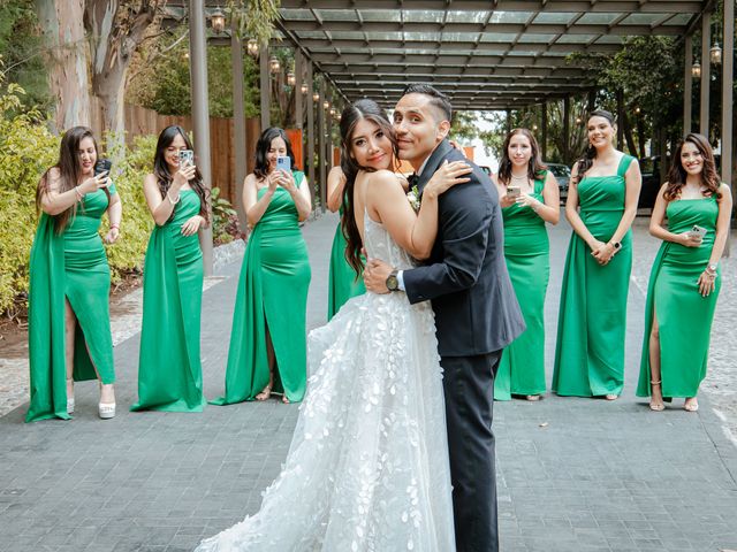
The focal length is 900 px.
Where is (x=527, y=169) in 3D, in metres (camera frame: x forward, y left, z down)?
(6.73, -1.20, -0.80)

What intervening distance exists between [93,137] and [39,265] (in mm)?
969

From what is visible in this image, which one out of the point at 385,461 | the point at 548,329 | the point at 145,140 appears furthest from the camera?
the point at 145,140

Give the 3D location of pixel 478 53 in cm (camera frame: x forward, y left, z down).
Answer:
(2661, -327, -662)

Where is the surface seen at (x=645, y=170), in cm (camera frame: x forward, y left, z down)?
(3403, -1052, -400)

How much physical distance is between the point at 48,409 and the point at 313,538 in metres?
3.28

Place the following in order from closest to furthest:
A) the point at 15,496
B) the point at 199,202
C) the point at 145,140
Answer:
1. the point at 15,496
2. the point at 199,202
3. the point at 145,140

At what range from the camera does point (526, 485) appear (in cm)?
493

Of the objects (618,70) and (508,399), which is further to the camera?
(618,70)

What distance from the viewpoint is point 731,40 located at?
15492mm

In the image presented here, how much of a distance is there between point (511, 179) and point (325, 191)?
25.8 m

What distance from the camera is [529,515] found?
4480mm

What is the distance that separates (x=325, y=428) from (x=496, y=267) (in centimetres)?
94

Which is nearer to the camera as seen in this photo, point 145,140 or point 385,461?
point 385,461

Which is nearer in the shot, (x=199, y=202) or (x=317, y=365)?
(x=317, y=365)

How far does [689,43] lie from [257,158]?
16.7 meters

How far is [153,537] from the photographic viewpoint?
13.9 feet

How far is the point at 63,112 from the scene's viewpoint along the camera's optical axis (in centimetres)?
1144

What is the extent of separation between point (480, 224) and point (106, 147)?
12.4m

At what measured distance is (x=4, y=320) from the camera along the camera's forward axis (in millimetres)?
10375

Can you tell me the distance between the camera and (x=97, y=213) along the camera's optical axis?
6.32m

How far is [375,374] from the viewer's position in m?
3.48

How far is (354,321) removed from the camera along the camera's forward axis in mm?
3639
